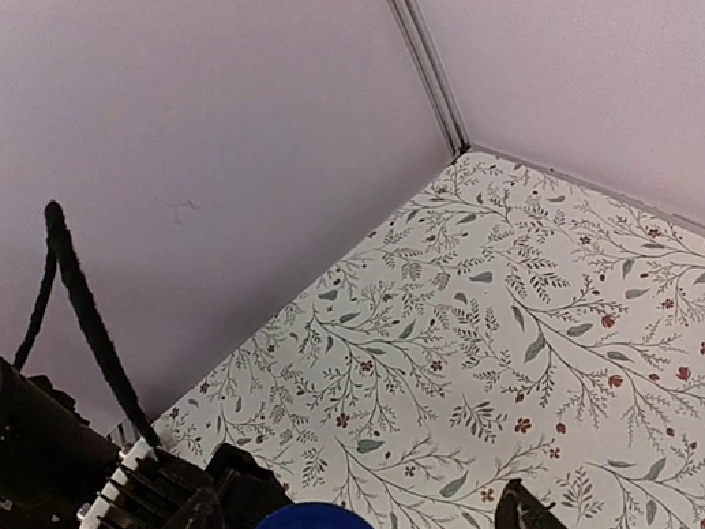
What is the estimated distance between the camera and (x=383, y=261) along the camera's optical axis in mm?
682

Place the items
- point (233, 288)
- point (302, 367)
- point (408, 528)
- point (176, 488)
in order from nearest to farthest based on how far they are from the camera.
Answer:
point (176, 488) < point (408, 528) < point (302, 367) < point (233, 288)

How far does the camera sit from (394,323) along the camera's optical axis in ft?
1.94

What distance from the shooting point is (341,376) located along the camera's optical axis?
56.9cm

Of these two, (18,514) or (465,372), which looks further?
(465,372)

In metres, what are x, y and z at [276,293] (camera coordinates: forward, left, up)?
(0.758, 0.125, -0.048)

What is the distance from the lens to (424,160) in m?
0.82

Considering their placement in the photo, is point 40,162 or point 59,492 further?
point 40,162

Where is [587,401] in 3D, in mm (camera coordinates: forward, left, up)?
(410, -234, -136)

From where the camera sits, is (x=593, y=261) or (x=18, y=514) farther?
(x=593, y=261)

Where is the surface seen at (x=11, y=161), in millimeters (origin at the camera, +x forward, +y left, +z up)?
(463, 424, 130)

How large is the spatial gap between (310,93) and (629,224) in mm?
481

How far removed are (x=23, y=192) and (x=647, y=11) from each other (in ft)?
2.46

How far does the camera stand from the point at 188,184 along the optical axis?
61.0cm

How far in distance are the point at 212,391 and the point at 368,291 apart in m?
0.27

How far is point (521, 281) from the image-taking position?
0.55m

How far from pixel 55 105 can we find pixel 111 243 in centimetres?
20.2

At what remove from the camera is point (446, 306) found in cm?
57.4

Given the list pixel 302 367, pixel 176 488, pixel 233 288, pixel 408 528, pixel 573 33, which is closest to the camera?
pixel 176 488

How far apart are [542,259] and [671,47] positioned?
304 mm

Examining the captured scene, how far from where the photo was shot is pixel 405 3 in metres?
0.65

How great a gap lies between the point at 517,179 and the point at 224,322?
0.51m

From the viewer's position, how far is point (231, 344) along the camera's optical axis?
747mm
